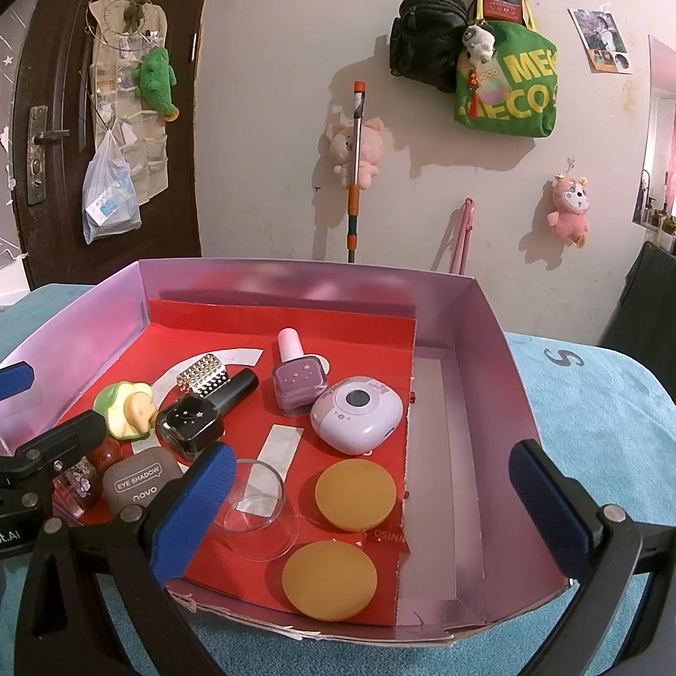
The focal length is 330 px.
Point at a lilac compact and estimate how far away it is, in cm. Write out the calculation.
Position in the image: (356, 414)
Edge pixels: (327, 390), (386, 438)
Size in pixels = sqrt((386 - 327)**2 + (438 - 390)**2) = 76 px
Real size ~ 4.4 cm
Distance = focal length * real size / size in pixels = 330 * 4.4 / 76 = 19.1 cm
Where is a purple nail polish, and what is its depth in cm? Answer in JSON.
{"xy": [296, 379], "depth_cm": 20.8}
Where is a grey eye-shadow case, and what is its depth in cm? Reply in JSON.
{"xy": [137, 484], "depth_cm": 12.7}
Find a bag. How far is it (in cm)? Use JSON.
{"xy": [506, 92], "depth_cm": 67.1}
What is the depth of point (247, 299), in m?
0.27
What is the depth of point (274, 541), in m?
0.14
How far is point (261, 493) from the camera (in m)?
0.16
